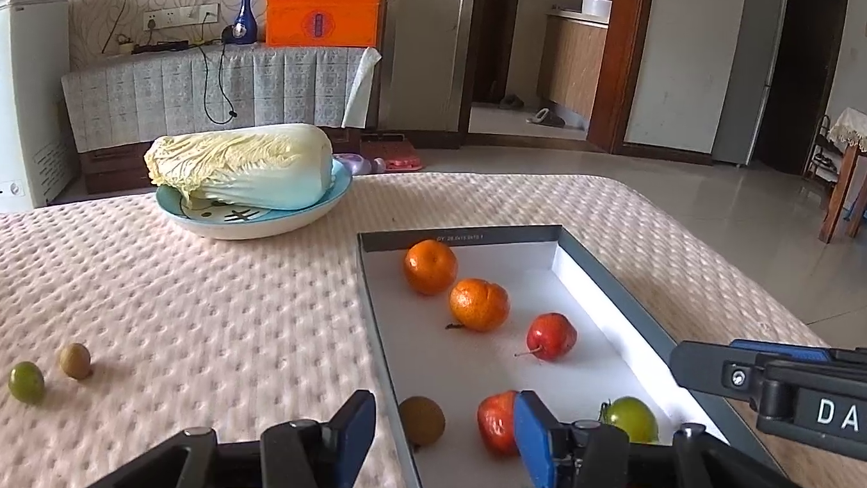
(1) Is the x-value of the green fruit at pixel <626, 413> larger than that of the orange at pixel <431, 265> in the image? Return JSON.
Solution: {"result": "yes"}
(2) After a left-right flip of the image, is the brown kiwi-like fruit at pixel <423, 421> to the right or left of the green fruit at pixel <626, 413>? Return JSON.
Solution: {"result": "right"}
